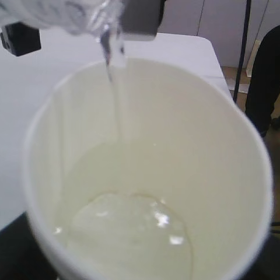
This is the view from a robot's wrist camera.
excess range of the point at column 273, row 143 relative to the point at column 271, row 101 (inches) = 9.4
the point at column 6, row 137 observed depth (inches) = 11.1
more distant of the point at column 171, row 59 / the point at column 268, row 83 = point at column 268, row 83
